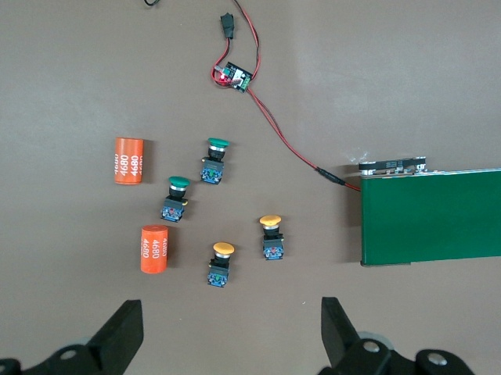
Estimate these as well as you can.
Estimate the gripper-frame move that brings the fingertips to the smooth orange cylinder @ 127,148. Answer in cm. left 20.4 centimetres; up 10.3 centimetres; forward 36.3 centimetres
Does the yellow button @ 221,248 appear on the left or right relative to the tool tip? left
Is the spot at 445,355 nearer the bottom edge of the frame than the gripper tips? yes
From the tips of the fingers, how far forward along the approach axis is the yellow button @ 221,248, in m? about 0.392 metres
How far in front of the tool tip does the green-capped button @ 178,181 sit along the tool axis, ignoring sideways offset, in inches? about 14.9 inches
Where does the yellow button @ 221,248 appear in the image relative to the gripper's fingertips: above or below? above
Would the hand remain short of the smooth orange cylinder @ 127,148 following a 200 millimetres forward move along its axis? yes
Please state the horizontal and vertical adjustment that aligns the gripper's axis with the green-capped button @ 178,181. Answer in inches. left 4.8 inches; up 1.8 inches
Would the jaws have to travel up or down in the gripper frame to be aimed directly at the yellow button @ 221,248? down
